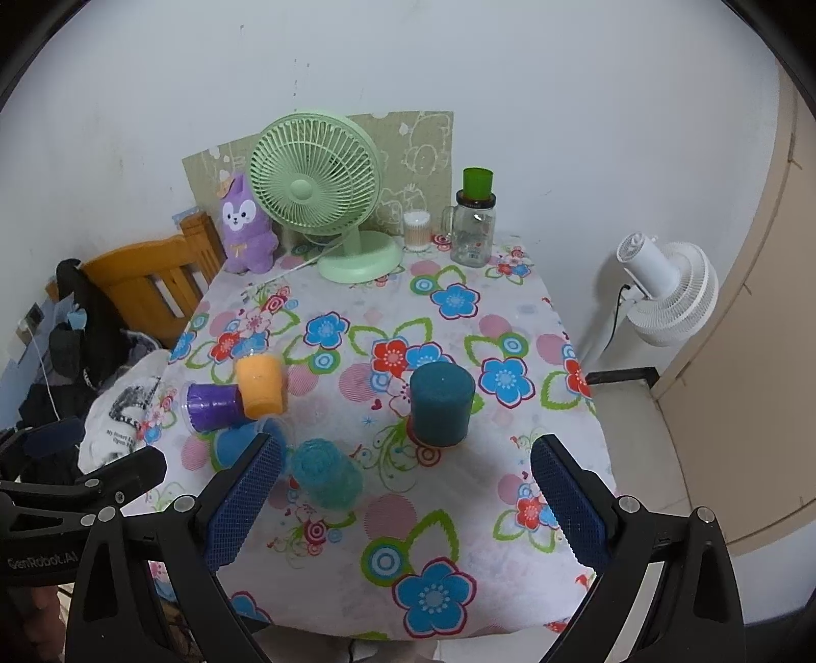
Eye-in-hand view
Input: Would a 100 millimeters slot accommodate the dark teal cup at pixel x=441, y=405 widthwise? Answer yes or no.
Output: Yes
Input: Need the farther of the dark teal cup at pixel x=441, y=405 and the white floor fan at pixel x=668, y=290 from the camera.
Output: The white floor fan
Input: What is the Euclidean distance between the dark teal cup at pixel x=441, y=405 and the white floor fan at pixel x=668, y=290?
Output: 652 millimeters
